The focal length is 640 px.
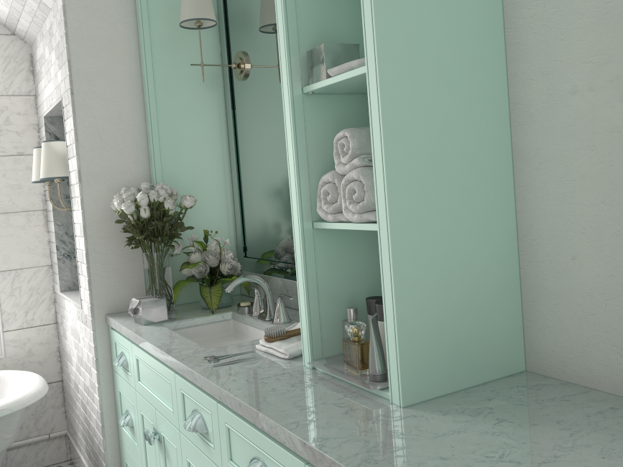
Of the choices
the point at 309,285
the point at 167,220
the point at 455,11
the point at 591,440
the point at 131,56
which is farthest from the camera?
the point at 131,56

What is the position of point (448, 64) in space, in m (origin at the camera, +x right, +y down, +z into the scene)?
(0.35, -0.44, 1.64)

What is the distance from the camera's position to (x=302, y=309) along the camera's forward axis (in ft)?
6.54

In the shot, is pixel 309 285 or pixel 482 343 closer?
pixel 482 343

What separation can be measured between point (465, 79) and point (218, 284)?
1.71 metres

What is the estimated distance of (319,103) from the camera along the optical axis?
197 cm

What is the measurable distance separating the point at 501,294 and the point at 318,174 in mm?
646

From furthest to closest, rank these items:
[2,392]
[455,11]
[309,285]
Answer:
1. [2,392]
2. [309,285]
3. [455,11]

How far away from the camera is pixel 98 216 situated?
3146 millimetres

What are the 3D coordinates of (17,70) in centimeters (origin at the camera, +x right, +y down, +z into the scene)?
(-189, -105, 403)

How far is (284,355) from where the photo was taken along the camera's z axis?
6.96 feet

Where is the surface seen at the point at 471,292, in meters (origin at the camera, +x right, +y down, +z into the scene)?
(0.42, 0.15, 1.70)

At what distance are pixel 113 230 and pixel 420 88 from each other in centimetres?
206

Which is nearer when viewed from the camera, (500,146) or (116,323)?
(500,146)

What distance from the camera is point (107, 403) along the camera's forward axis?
3198mm

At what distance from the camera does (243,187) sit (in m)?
3.34

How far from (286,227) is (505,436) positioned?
68.2 inches

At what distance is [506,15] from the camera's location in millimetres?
1729

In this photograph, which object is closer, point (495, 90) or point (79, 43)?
point (495, 90)

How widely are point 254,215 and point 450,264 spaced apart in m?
1.73

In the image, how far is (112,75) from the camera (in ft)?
10.4

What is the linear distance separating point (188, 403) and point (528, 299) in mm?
1168

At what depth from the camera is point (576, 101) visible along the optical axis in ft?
5.17
